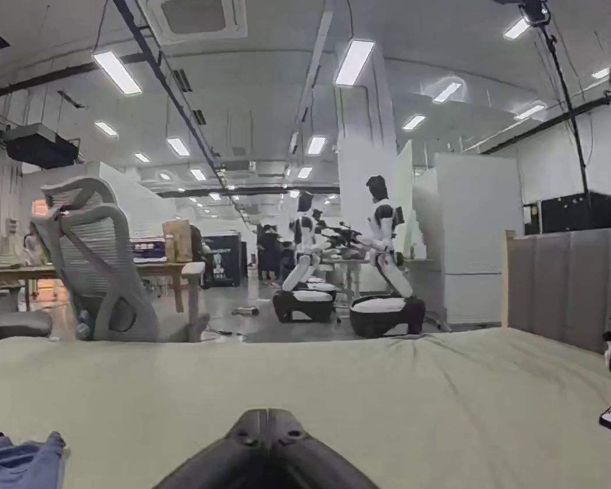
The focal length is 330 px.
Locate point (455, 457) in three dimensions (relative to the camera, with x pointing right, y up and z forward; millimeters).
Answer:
(222, -292, 374)

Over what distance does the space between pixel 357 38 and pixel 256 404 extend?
4.277 metres

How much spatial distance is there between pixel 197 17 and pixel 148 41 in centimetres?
152.1

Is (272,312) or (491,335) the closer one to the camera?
(491,335)

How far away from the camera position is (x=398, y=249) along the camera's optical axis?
11.883 feet

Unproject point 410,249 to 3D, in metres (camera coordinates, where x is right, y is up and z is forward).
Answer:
(1.180, -0.039, 3.600)

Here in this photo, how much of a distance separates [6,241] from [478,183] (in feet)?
13.329

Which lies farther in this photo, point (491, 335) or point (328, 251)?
point (328, 251)

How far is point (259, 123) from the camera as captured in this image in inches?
298.48

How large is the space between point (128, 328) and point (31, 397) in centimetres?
59.0

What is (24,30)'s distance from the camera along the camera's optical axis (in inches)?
120.59

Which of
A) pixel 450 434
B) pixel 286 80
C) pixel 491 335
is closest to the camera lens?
pixel 450 434

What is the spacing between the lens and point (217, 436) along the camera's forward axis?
1.453 feet

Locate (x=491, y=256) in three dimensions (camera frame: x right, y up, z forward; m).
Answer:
(1.881, -0.083, 3.028)

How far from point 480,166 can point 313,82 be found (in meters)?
3.976

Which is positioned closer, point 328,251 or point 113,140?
point 328,251

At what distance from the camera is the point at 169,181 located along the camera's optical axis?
7.398m

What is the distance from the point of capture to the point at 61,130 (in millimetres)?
5516

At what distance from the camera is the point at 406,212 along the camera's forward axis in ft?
12.520

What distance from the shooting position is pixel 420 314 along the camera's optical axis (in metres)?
2.920

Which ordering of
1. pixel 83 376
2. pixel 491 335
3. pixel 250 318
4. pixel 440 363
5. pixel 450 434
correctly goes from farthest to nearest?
pixel 250 318
pixel 491 335
pixel 440 363
pixel 83 376
pixel 450 434

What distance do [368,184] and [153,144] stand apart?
232.66 inches

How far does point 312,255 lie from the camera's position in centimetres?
389.2
